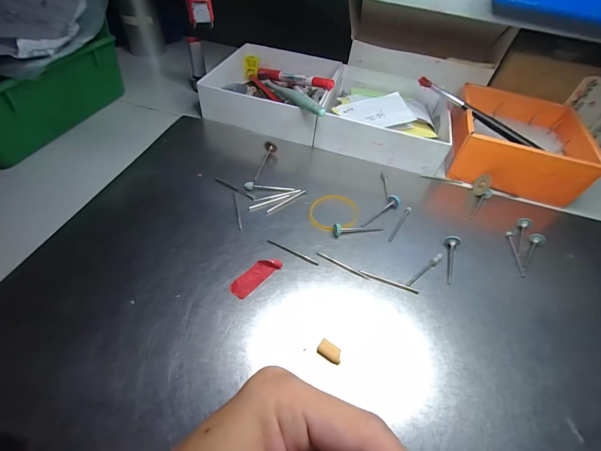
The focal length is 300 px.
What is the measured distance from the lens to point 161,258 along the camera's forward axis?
211 millimetres

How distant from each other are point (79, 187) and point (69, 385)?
259 mm

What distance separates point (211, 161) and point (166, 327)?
0.17m

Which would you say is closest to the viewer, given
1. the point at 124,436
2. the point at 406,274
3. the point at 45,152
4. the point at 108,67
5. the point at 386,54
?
the point at 124,436

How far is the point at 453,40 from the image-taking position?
1.302ft

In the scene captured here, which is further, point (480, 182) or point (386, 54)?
point (386, 54)

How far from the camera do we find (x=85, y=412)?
15.3cm

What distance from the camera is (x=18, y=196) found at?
29.3 centimetres

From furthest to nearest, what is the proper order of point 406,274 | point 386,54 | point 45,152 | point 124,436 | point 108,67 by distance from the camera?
point 386,54
point 108,67
point 45,152
point 406,274
point 124,436

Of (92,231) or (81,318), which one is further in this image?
(92,231)

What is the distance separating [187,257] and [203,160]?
11.9 cm

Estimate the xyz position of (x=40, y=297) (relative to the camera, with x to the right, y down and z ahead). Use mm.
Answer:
(-168, 47, 193)

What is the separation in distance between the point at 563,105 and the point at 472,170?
0.15 m

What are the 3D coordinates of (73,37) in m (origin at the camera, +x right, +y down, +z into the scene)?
(-0.216, -0.179, 0.284)

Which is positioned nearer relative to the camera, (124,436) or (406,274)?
(124,436)

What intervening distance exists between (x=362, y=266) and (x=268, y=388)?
132mm

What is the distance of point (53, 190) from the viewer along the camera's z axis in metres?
0.32

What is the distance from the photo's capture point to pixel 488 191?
11.23 inches

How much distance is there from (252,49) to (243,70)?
0.091 ft

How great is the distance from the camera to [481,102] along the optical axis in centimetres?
34.6

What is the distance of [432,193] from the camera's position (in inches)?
12.36

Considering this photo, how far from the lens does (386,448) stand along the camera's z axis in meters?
0.10

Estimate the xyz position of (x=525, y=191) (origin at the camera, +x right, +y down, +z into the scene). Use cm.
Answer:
(22.0, -3.4, 29.3)
